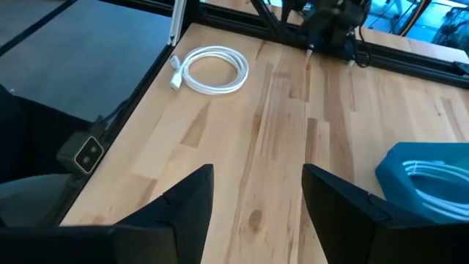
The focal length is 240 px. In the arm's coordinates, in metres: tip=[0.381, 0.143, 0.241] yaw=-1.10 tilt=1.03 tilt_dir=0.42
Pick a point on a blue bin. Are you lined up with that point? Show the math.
Blue bin: at (448, 152)
Where the gripper would land if lowered straight down: below the image
Offset right in the image ~ 0.351 m
Offset up in the image ~ 0.161 m
Image right, in the arm's axes = (cos(yaw), sin(yaw)) = (cos(-1.10), sin(-1.10)) = (0.454, -0.891)
Image up, in the arm's axes = (-sin(yaw), cos(yaw)) = (0.891, 0.454)
Move = offset right * image right + offset up * image up = 0.351 * (0.454, -0.891) + 0.161 * (0.891, 0.454) = (0.303, -0.240) m
New position = tip + move = (0.381, 0.143) + (0.303, -0.240) = (0.684, -0.097) m
Distance to move = sqrt(0.303**2 + (-0.240)**2) = 0.387 m
Lined up (within 0.02 m)? 0.387 >= 0.02, so no
